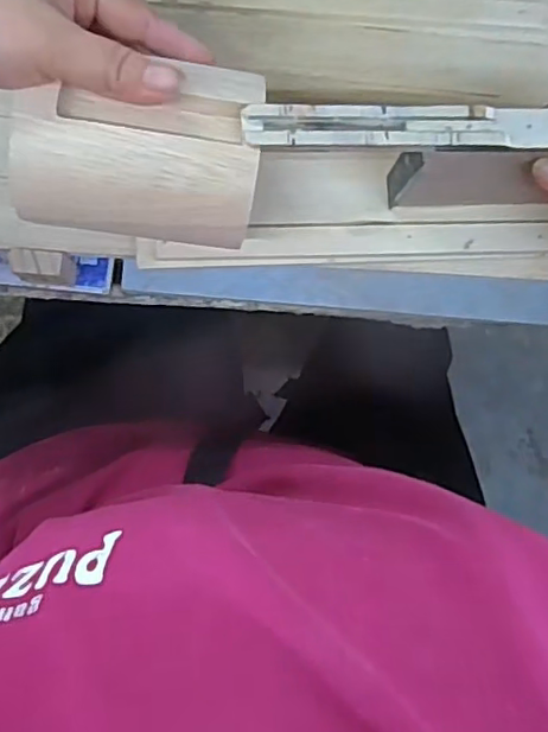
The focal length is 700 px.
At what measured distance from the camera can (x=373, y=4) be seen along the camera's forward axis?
1.240 feet

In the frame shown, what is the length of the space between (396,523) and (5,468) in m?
0.285

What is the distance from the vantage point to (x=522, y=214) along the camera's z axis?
36.6 cm

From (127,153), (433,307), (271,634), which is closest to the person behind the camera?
(271,634)

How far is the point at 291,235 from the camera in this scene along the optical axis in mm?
356

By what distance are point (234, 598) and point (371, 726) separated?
0.052m

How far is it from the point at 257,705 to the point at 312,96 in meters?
0.317

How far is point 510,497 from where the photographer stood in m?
1.101

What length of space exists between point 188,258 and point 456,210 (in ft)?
0.472

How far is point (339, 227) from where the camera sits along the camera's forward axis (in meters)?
0.357

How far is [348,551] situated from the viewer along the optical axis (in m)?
0.239

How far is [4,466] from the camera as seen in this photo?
1.474 feet

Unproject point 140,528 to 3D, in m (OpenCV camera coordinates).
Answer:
(-0.044, 0.052, 0.235)

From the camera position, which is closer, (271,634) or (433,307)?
(271,634)

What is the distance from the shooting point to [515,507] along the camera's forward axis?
1098 millimetres

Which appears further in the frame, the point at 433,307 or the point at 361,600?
the point at 433,307

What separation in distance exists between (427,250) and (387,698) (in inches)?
9.17

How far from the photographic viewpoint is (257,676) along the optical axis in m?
0.187

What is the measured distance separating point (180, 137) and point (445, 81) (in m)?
0.185

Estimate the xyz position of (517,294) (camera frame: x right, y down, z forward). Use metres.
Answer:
(0.143, -0.043, 0.409)

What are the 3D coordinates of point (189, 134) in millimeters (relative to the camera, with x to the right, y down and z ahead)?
(-35, -96, 280)

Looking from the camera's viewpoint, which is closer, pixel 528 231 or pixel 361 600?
pixel 361 600

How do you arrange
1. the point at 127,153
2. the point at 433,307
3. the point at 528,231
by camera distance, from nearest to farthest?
the point at 127,153, the point at 528,231, the point at 433,307
